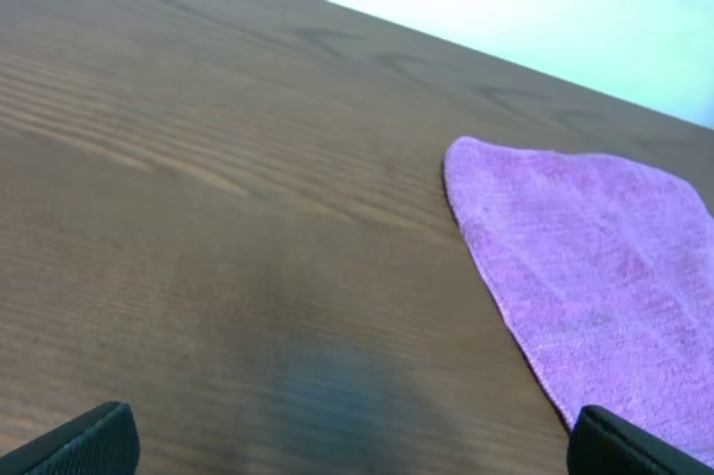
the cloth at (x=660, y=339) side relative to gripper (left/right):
Right
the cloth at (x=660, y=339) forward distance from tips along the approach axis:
0.206 m
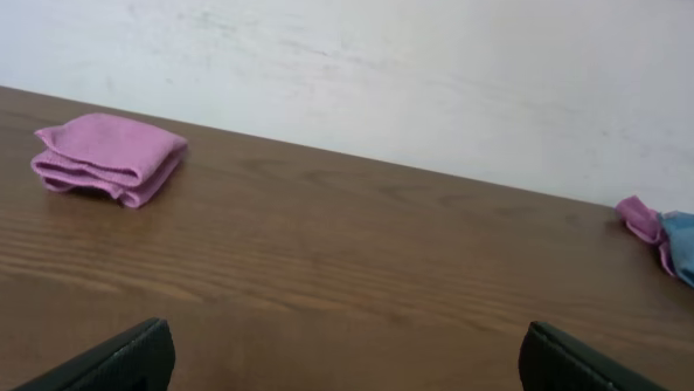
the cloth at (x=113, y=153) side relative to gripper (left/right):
Left
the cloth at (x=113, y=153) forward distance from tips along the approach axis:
0.289 m
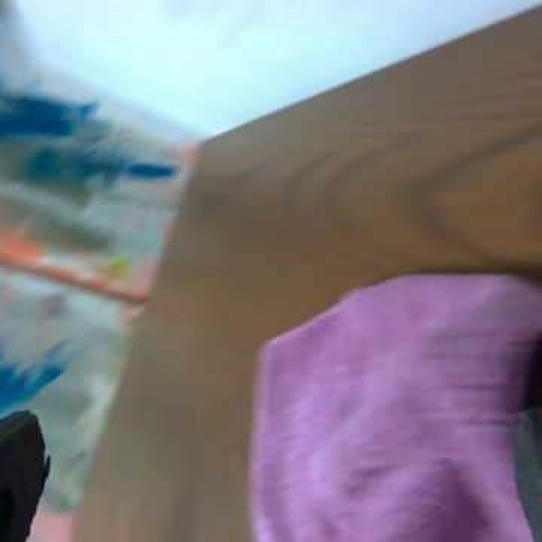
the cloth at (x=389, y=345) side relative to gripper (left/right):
Right
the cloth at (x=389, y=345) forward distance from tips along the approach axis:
0.140 m
